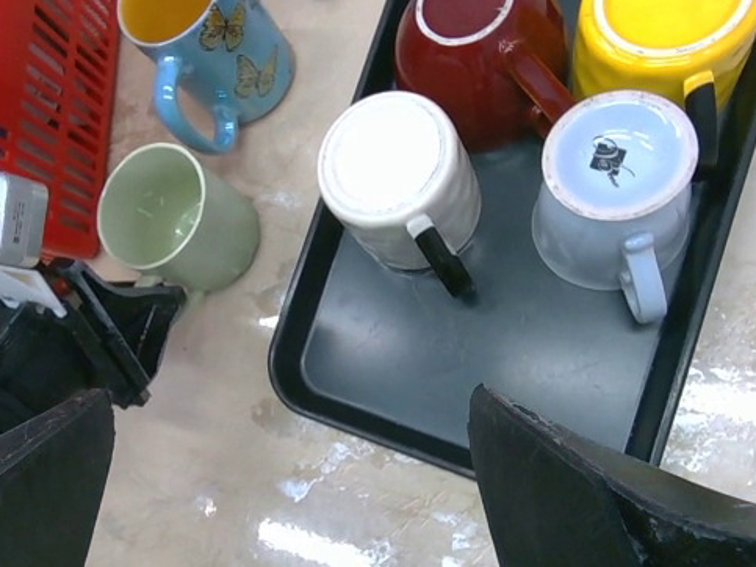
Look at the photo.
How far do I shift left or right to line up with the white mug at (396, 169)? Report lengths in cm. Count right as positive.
5.8
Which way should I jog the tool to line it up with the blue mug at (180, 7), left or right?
left
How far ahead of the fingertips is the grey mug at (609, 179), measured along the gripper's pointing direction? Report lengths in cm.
16.3
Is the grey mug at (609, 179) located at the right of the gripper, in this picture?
yes
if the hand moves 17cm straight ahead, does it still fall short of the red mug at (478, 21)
yes
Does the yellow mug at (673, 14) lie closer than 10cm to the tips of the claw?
no
